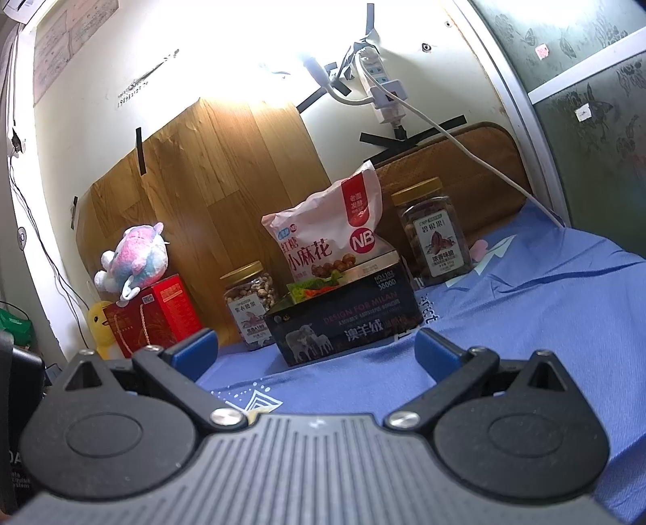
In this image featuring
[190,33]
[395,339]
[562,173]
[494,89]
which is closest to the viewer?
[395,339]

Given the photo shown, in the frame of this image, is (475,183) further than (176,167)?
No

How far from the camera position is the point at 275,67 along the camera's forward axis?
0.542 metres

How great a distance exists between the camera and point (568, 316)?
0.205 m

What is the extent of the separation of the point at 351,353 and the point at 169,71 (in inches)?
29.28

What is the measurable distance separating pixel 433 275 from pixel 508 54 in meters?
0.447

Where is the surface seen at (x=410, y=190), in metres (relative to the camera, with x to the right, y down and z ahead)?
(0.152, -0.107, 0.454)

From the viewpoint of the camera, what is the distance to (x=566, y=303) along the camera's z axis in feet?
0.729

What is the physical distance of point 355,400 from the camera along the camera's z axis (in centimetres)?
26.7

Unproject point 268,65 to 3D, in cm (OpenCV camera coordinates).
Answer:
(-9.9, -41.2, 54.2)

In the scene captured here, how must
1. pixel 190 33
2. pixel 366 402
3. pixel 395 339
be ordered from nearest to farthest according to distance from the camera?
pixel 366 402, pixel 395 339, pixel 190 33

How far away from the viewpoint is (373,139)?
543 millimetres

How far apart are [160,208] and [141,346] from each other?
32.5cm

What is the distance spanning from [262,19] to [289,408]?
29.64 inches

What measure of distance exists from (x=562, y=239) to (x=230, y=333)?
682mm

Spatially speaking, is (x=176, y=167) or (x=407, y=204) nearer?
(x=407, y=204)

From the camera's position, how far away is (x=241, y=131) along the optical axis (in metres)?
0.572

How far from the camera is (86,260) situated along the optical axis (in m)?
0.713

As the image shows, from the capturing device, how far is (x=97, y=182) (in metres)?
0.663

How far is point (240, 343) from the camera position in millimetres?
639

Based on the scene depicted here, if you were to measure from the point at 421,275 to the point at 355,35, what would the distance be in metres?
0.512

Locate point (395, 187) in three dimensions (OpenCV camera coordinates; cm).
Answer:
(14.8, -13.1, 52.9)
